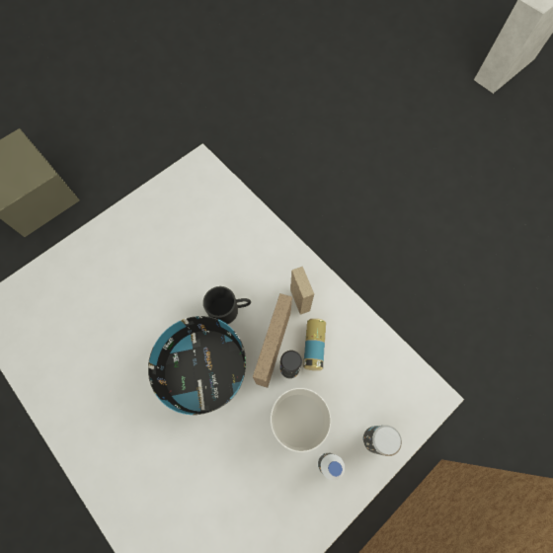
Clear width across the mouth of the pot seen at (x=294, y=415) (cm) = 13.6
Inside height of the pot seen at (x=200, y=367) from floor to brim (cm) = 10.5
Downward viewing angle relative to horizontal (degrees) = 69
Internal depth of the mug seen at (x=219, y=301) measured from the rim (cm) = 8.1
